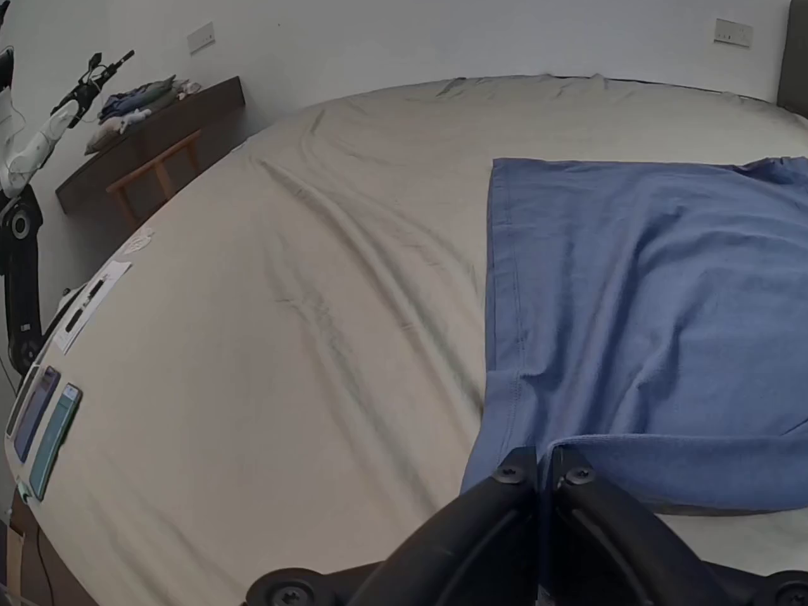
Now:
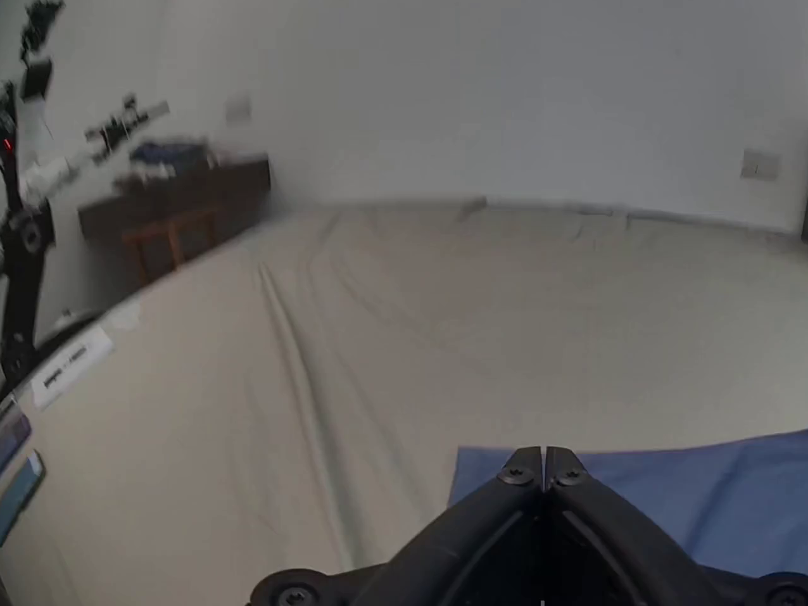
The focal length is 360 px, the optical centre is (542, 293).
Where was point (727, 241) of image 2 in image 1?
[701, 100]
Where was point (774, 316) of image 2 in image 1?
[744, 150]
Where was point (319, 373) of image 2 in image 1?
[345, 206]
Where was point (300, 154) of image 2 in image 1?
[272, 66]
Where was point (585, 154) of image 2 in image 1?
[558, 26]
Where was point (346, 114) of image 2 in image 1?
[315, 18]
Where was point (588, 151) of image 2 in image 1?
[561, 22]
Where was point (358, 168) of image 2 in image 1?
[332, 67]
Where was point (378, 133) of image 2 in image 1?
[349, 29]
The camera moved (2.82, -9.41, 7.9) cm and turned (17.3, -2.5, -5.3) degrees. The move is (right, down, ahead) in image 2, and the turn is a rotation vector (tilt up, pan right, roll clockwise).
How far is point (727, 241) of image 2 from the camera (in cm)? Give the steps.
Same point in image 1: (701, 100)
Lens distortion: too large to triangulate
Estimated depth ~ 99.0 cm
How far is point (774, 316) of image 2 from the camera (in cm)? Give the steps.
Same point in image 1: (744, 150)
Lens distortion: too large to triangulate
Estimated depth ~ 54.2 cm
